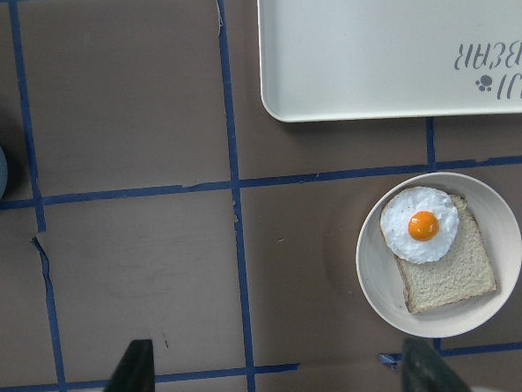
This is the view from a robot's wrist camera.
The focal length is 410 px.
Question: does the gripper need to shift right to line up with the bread
Return a boolean.
Answer: true

Question: How far forward is the bread, measured from the fingertips along where the gripper points? Round it.
Answer: 13 inches

